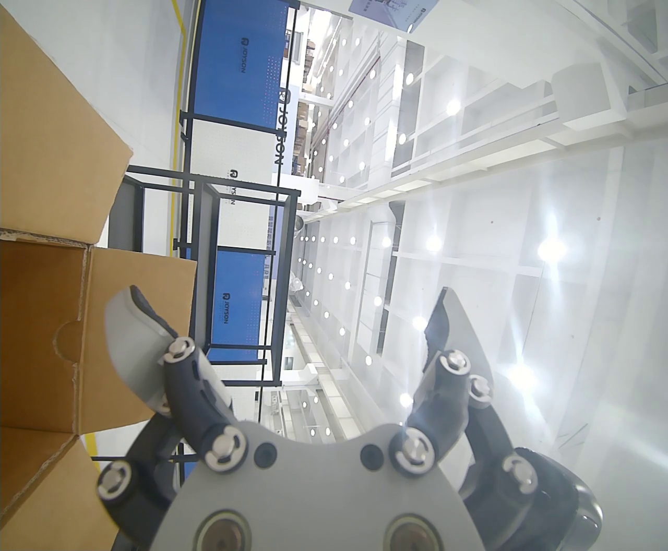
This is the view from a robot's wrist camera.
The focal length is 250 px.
Operator: Is it the spot at pixel (x=263, y=211) or the spot at pixel (x=465, y=132) that's closer to the camera?
Options: the spot at pixel (x=263, y=211) | the spot at pixel (x=465, y=132)
Robot: the spot at pixel (x=263, y=211)
Operator: Need to know the nearer one: the spot at pixel (x=243, y=51) or the spot at pixel (x=478, y=286).
Options: the spot at pixel (x=243, y=51) | the spot at pixel (x=478, y=286)
Robot: the spot at pixel (x=243, y=51)
Operator: How far does the camera sit from the spot at pixel (x=176, y=30)?
Options: 6.9ft | 4.1ft | 2.4ft | 1.4ft
Robot: 6.9ft
Operator: Please tell me the depth of the spot at pixel (x=121, y=74) as seen from the camera.
Options: 7.9ft | 4.7ft | 13.2ft | 22.0ft
Robot: 4.7ft
